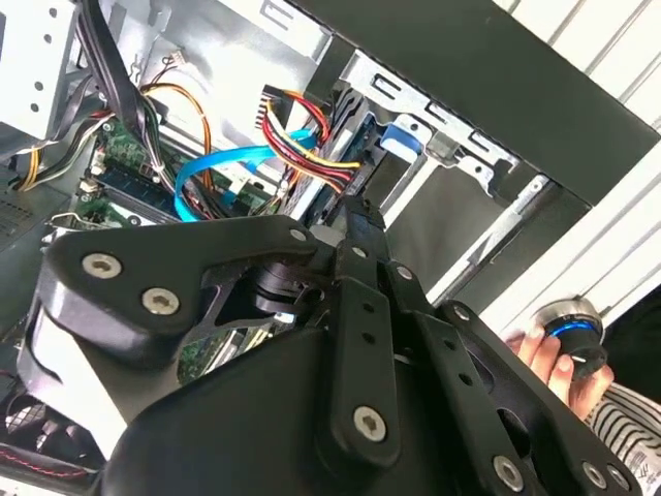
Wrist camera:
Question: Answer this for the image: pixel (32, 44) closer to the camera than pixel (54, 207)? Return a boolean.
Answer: True

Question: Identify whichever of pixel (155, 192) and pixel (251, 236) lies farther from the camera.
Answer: Pixel (155, 192)

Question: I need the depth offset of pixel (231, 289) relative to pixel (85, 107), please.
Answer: Approximately -17.0 cm

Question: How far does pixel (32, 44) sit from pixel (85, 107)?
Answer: Approximately 12.8 cm

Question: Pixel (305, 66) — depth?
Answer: Approximately 30.9 cm

